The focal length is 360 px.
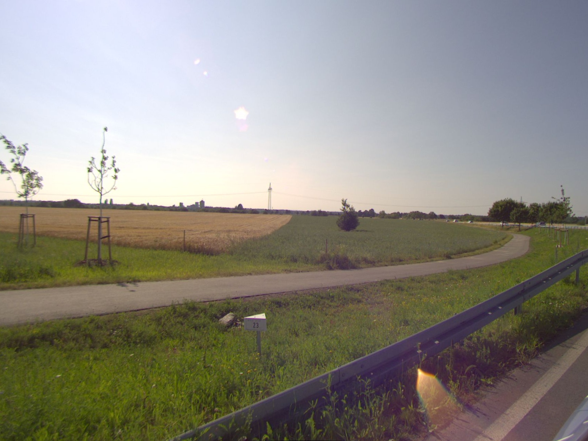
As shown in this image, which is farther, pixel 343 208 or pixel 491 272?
pixel 343 208

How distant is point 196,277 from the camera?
11.7 metres

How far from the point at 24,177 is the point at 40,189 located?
56.6 inches

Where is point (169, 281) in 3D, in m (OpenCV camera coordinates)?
(-3.55, 1.67, 10.56)

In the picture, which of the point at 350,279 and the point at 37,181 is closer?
the point at 350,279

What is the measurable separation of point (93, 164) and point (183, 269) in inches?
211

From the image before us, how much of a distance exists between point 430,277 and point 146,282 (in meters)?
10.0

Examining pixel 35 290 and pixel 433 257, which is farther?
pixel 433 257

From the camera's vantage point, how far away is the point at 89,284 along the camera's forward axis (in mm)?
9650

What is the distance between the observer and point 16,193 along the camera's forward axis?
2044cm

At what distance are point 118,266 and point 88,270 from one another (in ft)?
4.92

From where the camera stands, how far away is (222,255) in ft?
59.9

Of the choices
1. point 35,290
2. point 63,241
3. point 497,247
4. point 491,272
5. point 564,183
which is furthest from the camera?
point 497,247

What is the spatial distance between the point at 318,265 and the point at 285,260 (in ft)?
5.01

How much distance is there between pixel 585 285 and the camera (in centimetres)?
762

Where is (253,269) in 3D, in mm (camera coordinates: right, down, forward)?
(-1481, 1754, 13632)

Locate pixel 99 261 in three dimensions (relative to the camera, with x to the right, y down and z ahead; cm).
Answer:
(-722, 148, 1384)

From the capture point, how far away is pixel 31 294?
822 cm

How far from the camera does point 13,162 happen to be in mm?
19812

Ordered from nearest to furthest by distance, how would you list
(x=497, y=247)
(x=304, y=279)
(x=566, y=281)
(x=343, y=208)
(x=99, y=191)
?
(x=566, y=281)
(x=304, y=279)
(x=99, y=191)
(x=497, y=247)
(x=343, y=208)

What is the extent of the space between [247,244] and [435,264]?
1089cm

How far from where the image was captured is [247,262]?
16.1m

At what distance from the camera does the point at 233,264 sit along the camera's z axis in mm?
14927
